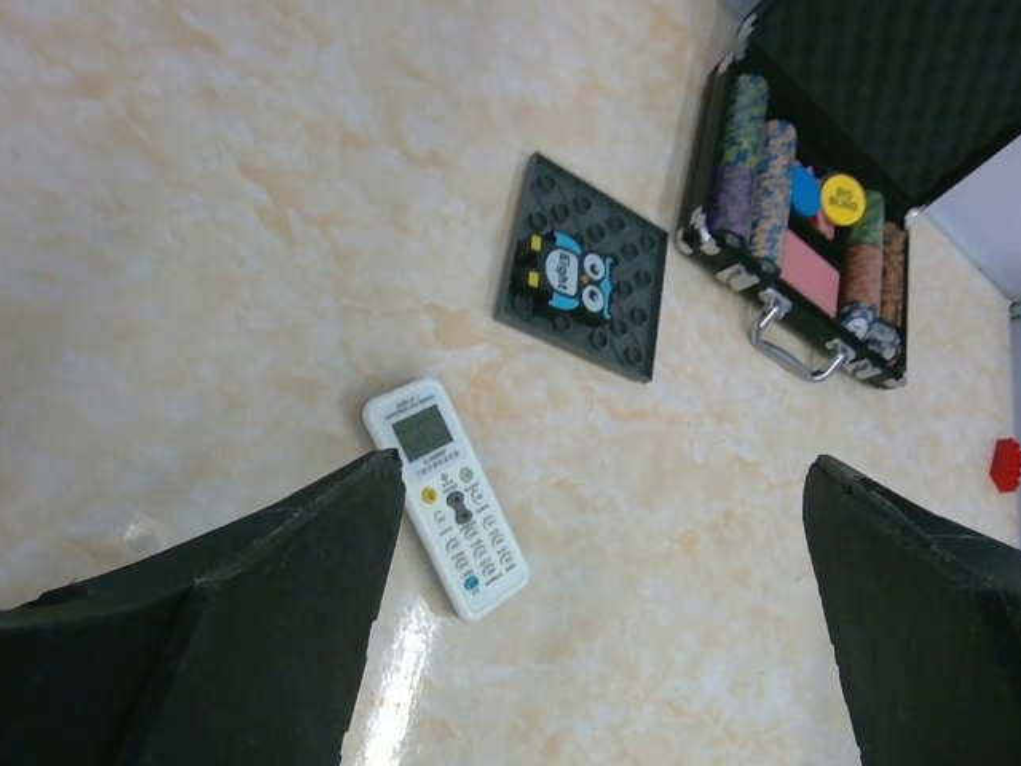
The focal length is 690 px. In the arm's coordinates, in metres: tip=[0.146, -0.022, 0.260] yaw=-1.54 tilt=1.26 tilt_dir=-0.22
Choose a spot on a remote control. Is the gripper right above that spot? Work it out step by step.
Remote control: at (457, 511)
Spot straight below the gripper: (284, 544)
Error right in the image ≈ 0.082 m
Error up in the image ≈ 0.020 m
Image right, in the arm's axes = (cos(yaw), sin(yaw)) = (cos(-1.54), sin(-1.54)) = (0.031, -1.000)
Image up, in the arm's axes = (-sin(yaw), cos(yaw)) = (1.000, 0.031)
Move = error right × image right + error up × image up = 0.082 × (0.031, -1.000) + 0.020 × (1.000, 0.031) = (0.023, -0.081) m
Goal = tip + move = (0.146, -0.022) + (0.023, -0.081) = (0.169, -0.103) m
Length of the move = √(0.023² + (-0.081)²) = 0.084 m
Lined up (within 0.02 m)? 0.084 ≥ 0.02, so no
